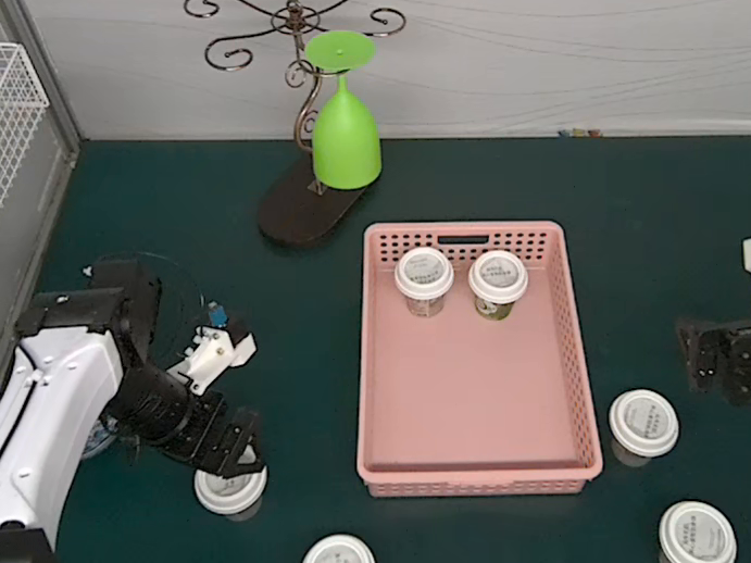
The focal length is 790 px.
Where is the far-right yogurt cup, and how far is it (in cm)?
(498, 277), 99.7 cm
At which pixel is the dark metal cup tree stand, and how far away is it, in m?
(301, 210), 1.125 m
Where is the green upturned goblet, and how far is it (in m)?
(341, 159), 0.931 m
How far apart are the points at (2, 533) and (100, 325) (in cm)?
17.6
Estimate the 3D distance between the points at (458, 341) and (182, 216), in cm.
44.1
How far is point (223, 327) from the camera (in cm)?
77.9
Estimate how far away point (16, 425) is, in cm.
49.6
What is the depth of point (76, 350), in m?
0.558
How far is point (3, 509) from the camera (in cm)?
44.2
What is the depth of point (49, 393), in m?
0.523
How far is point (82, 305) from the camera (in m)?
0.603
